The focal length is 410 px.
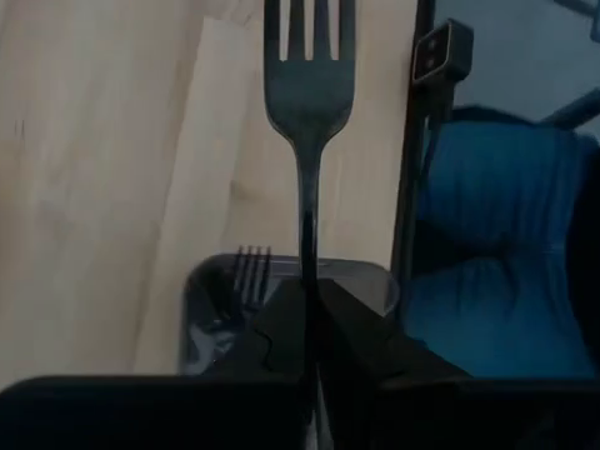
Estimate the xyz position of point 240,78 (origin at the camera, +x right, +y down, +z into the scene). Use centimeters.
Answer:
(-5.0, -12.2, 33.6)

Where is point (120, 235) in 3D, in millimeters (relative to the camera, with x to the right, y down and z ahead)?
(-132, 8, 291)

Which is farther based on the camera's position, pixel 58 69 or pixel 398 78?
pixel 398 78

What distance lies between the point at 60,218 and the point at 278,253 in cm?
16.4

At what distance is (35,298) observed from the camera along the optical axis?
26.7 centimetres

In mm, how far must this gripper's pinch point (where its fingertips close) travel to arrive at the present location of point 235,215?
221

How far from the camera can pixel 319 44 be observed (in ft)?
0.35

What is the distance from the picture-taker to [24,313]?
263mm

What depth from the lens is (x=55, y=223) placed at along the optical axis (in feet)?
0.91

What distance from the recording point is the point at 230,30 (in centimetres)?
33.7

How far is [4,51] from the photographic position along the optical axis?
276mm

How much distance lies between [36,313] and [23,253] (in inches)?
1.67

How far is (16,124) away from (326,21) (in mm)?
266

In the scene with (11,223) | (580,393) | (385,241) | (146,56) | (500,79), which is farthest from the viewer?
(500,79)

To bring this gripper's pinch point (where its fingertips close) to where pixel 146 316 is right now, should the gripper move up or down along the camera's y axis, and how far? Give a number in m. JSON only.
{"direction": "down", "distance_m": 0.048}

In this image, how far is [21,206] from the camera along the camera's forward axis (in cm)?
27.0

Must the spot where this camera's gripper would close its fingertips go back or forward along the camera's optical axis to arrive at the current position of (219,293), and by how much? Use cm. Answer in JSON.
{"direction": "forward", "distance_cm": 12.7}

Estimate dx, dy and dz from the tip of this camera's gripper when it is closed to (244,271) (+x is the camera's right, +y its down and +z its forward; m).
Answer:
(-0.038, 0.009, 0.136)

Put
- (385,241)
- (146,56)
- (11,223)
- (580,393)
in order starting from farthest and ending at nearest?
(385,241) → (146,56) → (11,223) → (580,393)

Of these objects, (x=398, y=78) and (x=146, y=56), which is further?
(x=398, y=78)

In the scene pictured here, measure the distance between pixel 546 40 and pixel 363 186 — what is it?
1.65 metres

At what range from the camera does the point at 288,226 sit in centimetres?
33.7

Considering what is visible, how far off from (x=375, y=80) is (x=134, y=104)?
0.710 feet

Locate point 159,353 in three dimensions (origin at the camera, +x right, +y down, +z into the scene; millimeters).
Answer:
(-104, 95, 292)

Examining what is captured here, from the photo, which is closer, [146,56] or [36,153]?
[36,153]

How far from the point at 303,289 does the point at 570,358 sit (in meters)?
0.63

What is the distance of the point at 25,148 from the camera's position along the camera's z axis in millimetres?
274
